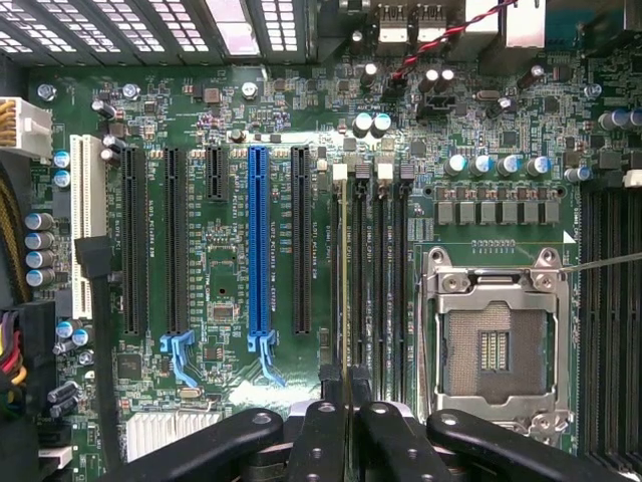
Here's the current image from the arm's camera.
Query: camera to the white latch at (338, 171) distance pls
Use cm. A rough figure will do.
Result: about 18 cm
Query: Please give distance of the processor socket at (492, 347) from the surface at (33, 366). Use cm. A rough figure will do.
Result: about 22 cm
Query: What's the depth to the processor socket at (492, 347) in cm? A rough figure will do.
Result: about 20 cm
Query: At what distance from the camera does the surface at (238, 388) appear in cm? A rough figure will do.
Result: about 20 cm
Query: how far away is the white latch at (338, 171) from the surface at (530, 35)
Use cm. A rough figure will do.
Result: about 10 cm
